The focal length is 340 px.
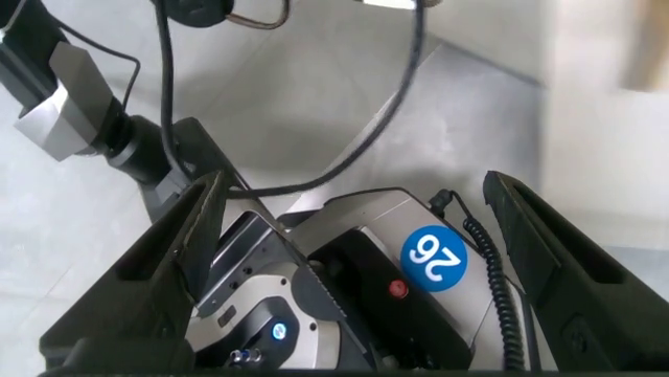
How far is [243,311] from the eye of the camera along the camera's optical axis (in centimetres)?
43.4

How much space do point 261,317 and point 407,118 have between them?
0.595 m

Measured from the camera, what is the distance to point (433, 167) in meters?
0.765

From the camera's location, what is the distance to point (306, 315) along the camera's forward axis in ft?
1.257

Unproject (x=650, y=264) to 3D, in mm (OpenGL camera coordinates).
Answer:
(489, -118, -523)

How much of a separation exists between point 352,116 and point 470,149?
0.292m

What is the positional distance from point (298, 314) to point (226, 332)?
4.48 inches

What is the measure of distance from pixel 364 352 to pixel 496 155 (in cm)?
51.9

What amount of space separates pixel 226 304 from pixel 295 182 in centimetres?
48.8

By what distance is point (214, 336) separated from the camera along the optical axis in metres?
0.436

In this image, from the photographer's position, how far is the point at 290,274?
0.411 meters

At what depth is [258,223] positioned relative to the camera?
0.446 m

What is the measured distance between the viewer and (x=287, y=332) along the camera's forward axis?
392mm

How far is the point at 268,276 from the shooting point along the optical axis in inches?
16.72

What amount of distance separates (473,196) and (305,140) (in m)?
0.401

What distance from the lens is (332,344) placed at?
0.365 meters

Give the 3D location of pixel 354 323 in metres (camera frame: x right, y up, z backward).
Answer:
(0.022, -0.143, -0.362)

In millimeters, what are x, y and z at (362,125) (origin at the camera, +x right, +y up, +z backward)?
(73, 164, -889)

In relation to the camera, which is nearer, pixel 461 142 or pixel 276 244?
pixel 276 244
